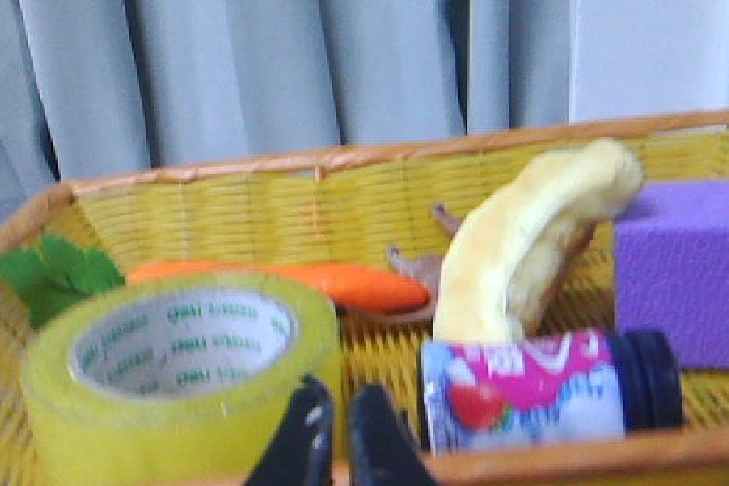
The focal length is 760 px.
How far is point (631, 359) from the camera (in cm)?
23.9
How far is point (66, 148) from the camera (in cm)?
62.5
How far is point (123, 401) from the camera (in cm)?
24.1
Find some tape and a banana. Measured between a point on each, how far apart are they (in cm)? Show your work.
Tape: pixel (159, 382), depth ≈ 32.0 cm
Banana: pixel (508, 256), depth ≈ 32.0 cm
Difference across the image ≈ 15.6 cm
Depth difference = 32.0 - 32.0 = 0.0 cm
Total distance = sqrt(difference across the image^2 + depth difference^2) = sqrt(15.6^2 + 0.0^2) = 15.6 cm
